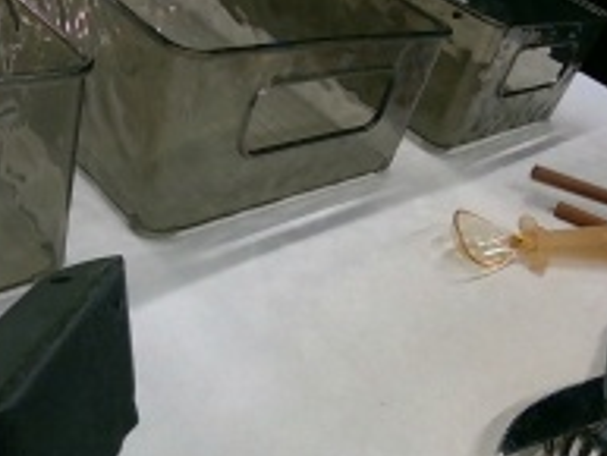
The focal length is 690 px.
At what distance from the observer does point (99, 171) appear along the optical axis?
0.264 metres

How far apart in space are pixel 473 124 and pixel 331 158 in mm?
119

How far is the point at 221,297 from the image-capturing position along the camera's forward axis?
24.2 centimetres

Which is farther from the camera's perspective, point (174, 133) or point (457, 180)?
point (457, 180)

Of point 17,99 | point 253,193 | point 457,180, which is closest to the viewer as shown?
point 17,99

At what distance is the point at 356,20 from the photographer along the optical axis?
13.61 inches

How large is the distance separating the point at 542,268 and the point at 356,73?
5.09 inches

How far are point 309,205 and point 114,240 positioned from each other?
0.091 meters

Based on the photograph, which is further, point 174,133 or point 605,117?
point 605,117

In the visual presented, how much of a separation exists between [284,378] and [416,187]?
6.19 inches

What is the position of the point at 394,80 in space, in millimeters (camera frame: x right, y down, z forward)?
(40, -64, 299)

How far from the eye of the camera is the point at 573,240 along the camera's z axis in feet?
1.073

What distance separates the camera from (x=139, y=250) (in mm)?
249

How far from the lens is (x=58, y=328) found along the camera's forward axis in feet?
0.254

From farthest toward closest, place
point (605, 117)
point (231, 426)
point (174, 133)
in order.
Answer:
point (605, 117), point (174, 133), point (231, 426)

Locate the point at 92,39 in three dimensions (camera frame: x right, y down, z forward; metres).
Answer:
(-0.073, -0.066, 0.241)

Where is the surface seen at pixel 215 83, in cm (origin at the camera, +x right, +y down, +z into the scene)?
(-2.9, -4.7, 22.5)

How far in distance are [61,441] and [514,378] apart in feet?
0.684

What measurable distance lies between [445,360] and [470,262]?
70mm

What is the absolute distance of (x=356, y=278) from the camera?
27.3 cm

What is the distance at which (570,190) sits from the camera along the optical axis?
388 millimetres

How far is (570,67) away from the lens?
1.446 feet

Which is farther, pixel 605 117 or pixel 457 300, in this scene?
pixel 605 117
